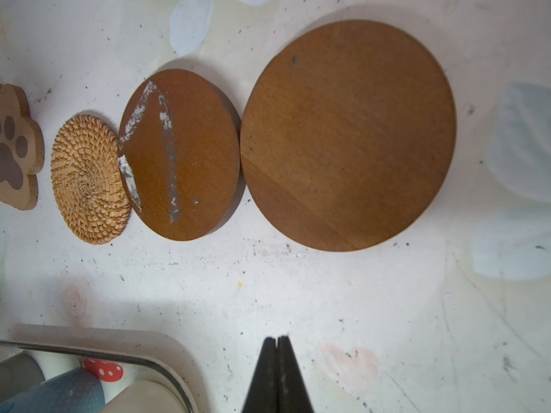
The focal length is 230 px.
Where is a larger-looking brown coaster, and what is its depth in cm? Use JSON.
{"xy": [349, 128], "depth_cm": 11.9}
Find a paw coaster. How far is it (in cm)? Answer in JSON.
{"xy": [16, 156], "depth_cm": 24.6}
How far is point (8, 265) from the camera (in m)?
0.297
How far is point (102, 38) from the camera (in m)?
0.188
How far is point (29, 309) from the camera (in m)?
0.292
